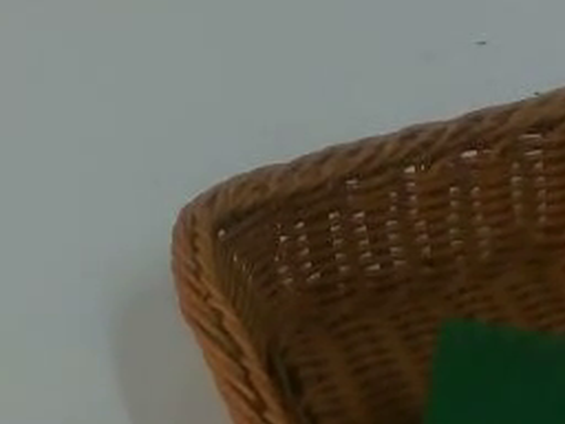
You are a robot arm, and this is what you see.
Checking the surface at 354,51 against the surface at 155,380, the farther from the camera turns out to be the surface at 354,51.
Between the surface at 431,266 and the surface at 268,23, the one closer to the camera is the surface at 431,266.
From where the picture was taken, the surface at 310,259 is about 19.1 inches away.
Measured from the camera, the surface at 468,279 is 20.1 inches away.
